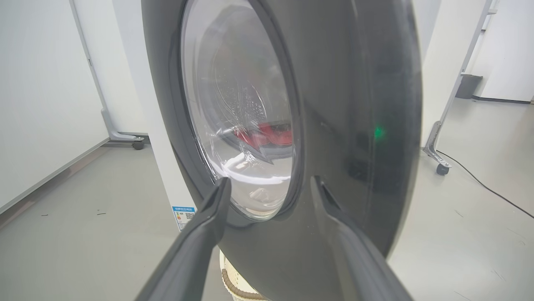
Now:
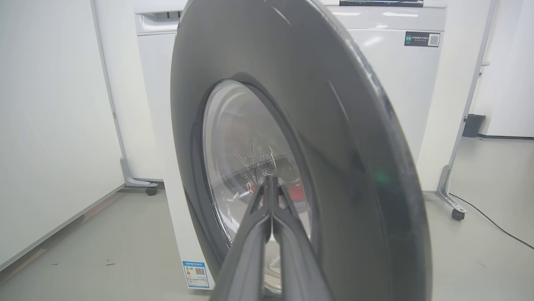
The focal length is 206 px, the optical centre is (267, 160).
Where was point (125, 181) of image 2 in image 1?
[110, 135]
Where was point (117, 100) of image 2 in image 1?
[90, 44]
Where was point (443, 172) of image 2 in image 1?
[434, 128]
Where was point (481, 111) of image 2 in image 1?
[479, 72]
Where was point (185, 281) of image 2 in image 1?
[175, 225]
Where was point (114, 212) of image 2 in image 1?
[101, 165]
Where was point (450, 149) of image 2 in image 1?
[444, 105]
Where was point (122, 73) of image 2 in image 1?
[94, 12]
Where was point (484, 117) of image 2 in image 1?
[481, 78]
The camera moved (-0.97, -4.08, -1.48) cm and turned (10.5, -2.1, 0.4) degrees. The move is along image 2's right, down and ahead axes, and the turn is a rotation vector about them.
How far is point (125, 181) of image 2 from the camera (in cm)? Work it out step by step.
In image 1: (110, 135)
Lens distortion: small
Without the rotation = (110, 135) rotated by (-10.5, 2.1, -0.4) degrees = (122, 174)
Disparity in y = 174 - 181 = -7 px, too small to triangulate
Depth ≈ 105.5 cm
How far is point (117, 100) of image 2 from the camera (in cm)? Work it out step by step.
In image 1: (90, 44)
Lens distortion: too large to triangulate
Depth ≈ 93.6 cm
